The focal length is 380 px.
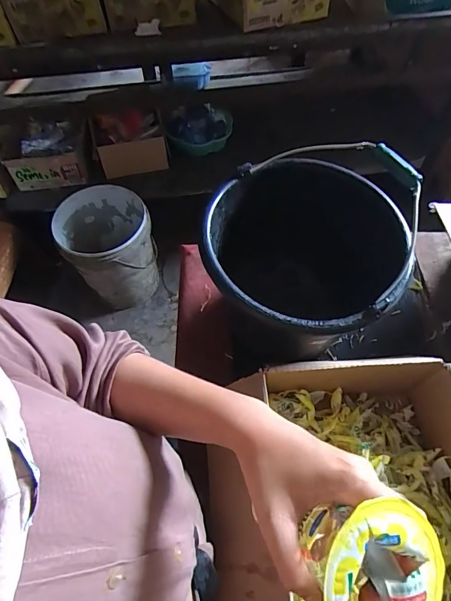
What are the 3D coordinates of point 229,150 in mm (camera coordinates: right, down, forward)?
(17, -563, 1433)

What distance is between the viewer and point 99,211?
1.37 m

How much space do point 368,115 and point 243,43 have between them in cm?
70.3

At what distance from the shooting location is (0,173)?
1.28m

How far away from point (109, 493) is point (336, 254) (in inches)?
22.18

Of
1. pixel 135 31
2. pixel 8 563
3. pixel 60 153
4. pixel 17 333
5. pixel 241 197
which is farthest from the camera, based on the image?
pixel 60 153

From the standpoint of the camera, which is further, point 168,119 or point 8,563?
point 168,119

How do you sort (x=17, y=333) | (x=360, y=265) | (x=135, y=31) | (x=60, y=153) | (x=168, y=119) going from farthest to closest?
(x=168, y=119) > (x=60, y=153) > (x=135, y=31) > (x=360, y=265) > (x=17, y=333)

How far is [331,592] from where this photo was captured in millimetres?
178

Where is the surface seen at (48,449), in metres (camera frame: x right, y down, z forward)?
(-0.101, 0.085, 0.217)

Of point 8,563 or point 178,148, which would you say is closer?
point 8,563

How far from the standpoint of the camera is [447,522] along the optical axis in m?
0.47

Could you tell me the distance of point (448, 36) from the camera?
3.707 feet

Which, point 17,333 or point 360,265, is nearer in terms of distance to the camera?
point 17,333

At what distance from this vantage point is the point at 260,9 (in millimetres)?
974

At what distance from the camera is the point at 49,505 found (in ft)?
0.68

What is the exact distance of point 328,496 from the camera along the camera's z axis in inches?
8.80

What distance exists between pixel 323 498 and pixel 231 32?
1119mm

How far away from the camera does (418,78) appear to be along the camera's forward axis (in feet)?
4.22

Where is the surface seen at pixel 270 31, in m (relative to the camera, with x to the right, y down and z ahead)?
(0.121, -0.724, 1.024)

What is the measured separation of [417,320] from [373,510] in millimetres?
564

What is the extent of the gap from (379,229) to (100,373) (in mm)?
504

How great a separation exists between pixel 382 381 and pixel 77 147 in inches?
48.70
